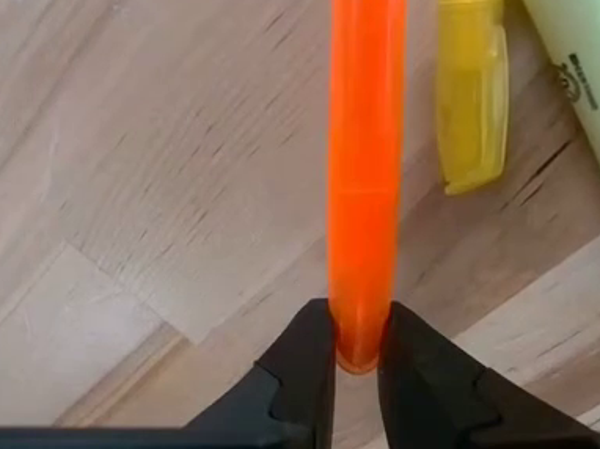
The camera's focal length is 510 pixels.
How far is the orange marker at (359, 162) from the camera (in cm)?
9.0
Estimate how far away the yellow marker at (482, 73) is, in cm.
9.8
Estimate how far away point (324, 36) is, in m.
0.11
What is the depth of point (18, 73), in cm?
11.2
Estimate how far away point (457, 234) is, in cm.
12.3
